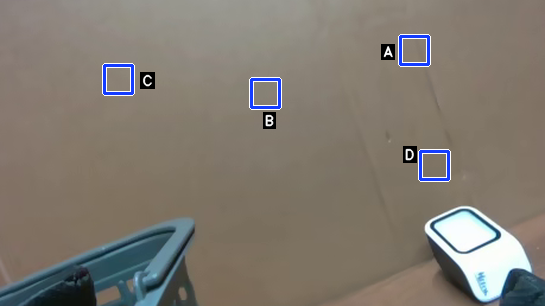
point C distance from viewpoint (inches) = 25
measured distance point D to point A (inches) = 8
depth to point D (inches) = 26
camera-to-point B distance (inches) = 25
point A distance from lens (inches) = 25
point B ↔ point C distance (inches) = 10
